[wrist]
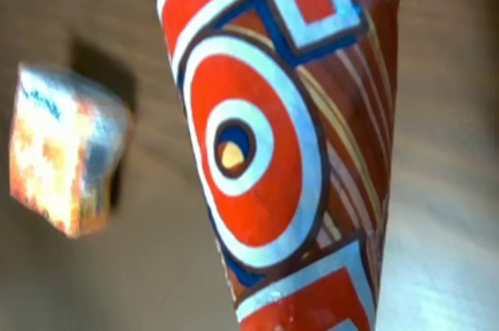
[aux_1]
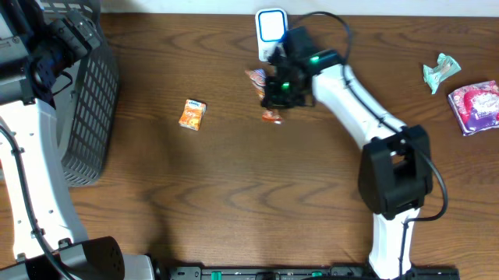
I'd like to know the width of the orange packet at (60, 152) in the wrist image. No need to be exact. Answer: 2 inches
